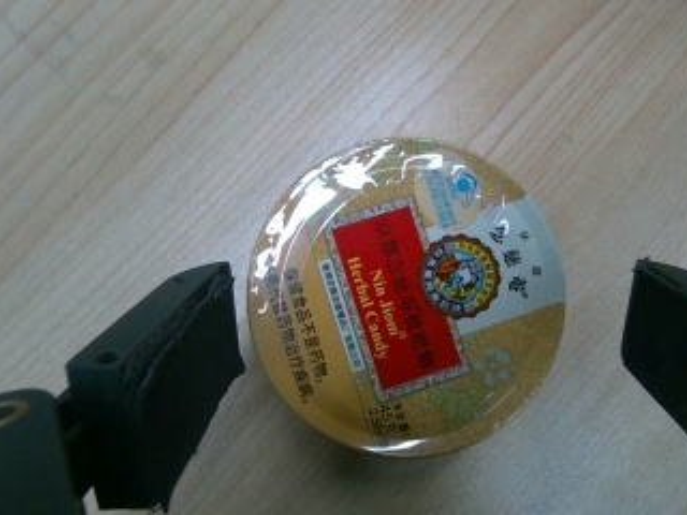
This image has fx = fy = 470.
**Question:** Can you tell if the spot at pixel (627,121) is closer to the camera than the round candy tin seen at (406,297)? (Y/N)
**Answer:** N

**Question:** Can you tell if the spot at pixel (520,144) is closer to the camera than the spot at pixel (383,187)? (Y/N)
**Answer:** N

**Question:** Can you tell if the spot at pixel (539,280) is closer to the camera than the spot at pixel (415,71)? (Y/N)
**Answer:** Y

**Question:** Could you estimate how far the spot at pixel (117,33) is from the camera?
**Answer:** Maybe 0.130m.

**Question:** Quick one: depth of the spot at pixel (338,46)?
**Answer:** Looks like 0.129m.

